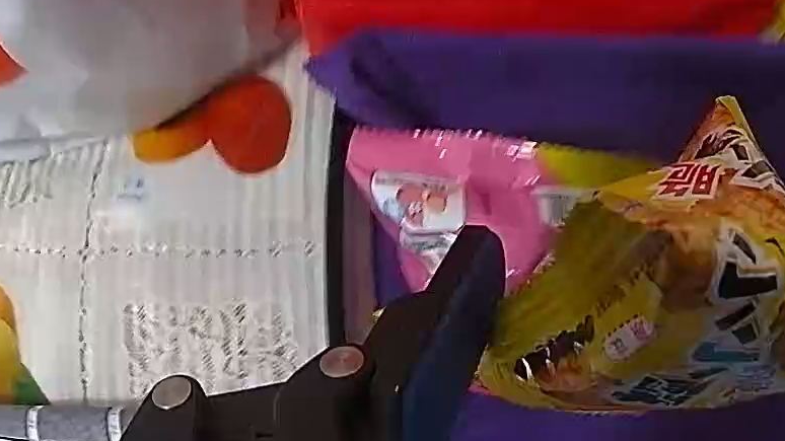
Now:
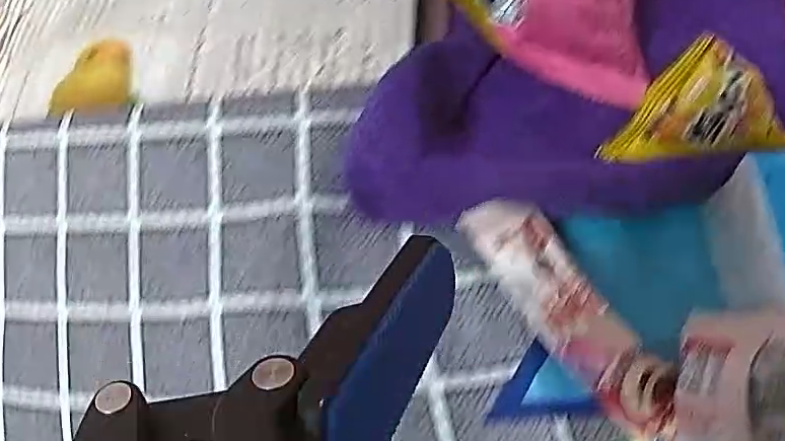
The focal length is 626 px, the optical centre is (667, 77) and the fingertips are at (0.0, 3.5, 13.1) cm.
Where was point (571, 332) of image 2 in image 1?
out of view
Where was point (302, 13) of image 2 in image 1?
[194, 276]
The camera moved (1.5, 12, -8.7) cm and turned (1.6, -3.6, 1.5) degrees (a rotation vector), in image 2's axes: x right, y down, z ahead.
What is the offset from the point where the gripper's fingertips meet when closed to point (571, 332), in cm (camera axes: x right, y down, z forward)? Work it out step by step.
Same point in image 1: out of view, so can't triangulate
Depth by eye ≈ 20.1 cm
Right of the camera ≈ -3.3 cm
Down from the camera ≈ 8.8 cm
From the fingertips = (right, down, depth) - fingertips = (-3.3, 8.8, 20.1) - (0.0, 3.5, 13.1) = (-3.3, 5.3, 7.0) cm
Is that point where the fingertips would close? no
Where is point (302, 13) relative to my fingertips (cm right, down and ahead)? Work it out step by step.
Same point in image 1: (194, 276)
Lens distortion: too large to triangulate
Depth by eye ≈ 28.1 cm
Right of the camera ≈ -18.7 cm
Down from the camera ≈ -3.3 cm
From the fingertips = (right, down, depth) - fingertips = (-18.7, -3.3, 28.1) - (0.0, 3.5, 13.1) = (-18.7, -6.8, 15.0) cm
Is that point where the fingertips would close? no
